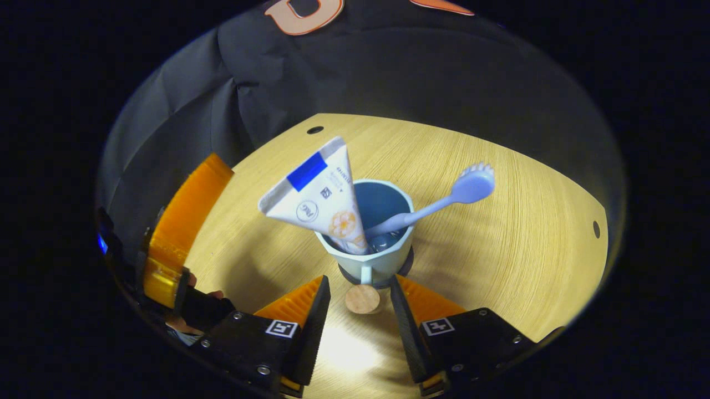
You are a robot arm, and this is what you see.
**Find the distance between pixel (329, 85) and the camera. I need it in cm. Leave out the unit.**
42.5

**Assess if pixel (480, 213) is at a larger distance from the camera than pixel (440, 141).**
No

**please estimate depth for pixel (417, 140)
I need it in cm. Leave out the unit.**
36.4

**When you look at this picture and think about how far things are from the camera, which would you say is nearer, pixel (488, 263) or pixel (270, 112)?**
pixel (488, 263)

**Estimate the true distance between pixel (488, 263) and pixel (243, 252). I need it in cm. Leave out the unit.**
40.7

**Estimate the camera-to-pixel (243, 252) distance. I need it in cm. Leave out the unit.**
27.9

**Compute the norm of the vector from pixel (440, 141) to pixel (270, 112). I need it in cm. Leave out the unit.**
70.5

